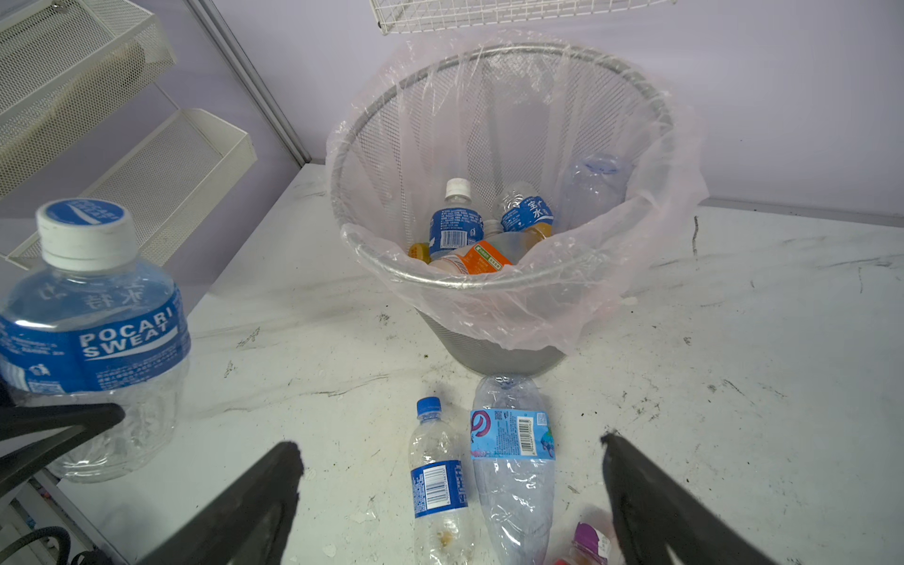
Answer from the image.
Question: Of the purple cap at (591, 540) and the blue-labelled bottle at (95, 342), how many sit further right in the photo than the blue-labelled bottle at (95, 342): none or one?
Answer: One

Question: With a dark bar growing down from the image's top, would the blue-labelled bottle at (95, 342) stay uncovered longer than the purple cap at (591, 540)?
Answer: No

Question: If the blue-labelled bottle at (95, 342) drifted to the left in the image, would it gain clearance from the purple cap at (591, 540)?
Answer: Yes

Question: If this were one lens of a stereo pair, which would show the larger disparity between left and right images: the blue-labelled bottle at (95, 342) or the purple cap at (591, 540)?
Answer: The blue-labelled bottle

